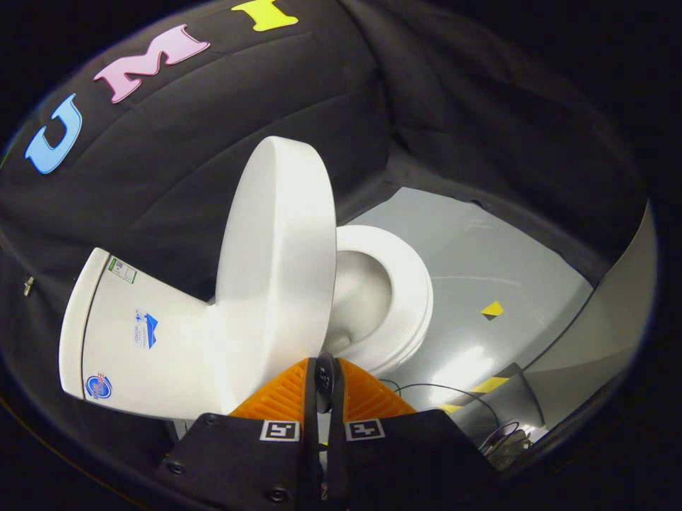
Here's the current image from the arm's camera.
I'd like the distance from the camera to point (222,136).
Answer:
It's roughly 57.6 cm from the lens.
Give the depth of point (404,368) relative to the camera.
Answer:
Close to 58.3 cm.
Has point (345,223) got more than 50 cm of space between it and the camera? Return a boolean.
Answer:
true
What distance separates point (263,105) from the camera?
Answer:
Point (263,105) sits about 56.6 cm away.
